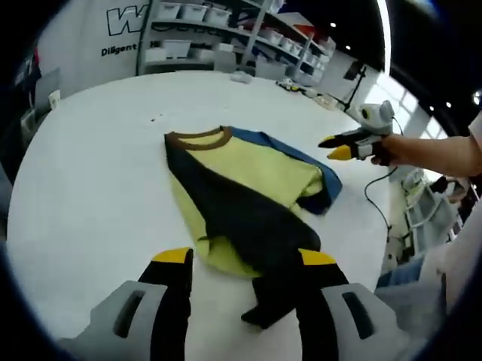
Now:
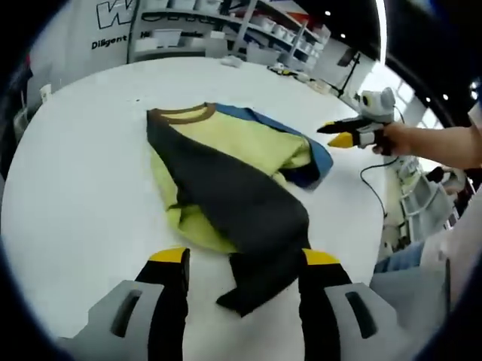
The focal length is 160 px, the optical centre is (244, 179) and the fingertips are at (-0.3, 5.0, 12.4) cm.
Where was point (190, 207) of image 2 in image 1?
[218, 239]
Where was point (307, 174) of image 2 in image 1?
[320, 201]
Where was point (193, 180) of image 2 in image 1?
[215, 210]
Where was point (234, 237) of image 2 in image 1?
[253, 260]
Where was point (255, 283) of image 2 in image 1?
[274, 300]
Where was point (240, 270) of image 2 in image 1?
[263, 292]
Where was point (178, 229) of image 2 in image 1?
[207, 260]
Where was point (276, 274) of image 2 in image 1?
[293, 294]
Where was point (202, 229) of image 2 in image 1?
[229, 258]
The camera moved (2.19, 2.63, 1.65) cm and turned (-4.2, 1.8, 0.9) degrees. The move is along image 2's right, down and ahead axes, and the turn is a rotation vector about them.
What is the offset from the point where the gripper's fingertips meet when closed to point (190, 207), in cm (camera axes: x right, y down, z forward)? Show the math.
Match in image 1: (218, 239)
Lens distortion: small
Without the rotation = (218, 239) rotated by (4.2, -1.8, -0.9) degrees = (214, 227)
Parallax in x = 214 - 190 = 24 px
Pixels from centre = 214 - 244 = -30 px
Depth = (focal length * move right - pixels from centre * move ahead) / parallax = (160 * 2.19 - (-30) * 1.65) / 24 = (350.4 - (-49.5)) / 24 = 399.9 / 24 = 16.7 cm
Right of the camera ≈ -5.8 cm
Down from the camera ≈ 3.1 cm
Offset = (right, down, depth) - fingertips = (-5.8, 3.1, 16.7) - (-0.3, 5.0, 12.4) = (-5.5, -1.9, 4.3) cm
Between the fingers? no
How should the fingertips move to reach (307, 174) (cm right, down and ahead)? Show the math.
Match in image 1: (320, 201)
Lens distortion: too large to triangulate
Estimated depth ≈ 25.6 cm
Right of the camera ≈ 10.7 cm
Down from the camera ≈ -1.0 cm
Offset = (right, down, depth) - fingertips = (10.7, -1.0, 25.6) - (-0.3, 5.0, 12.4) = (11.0, -6.0, 13.2) cm
Between the fingers? no
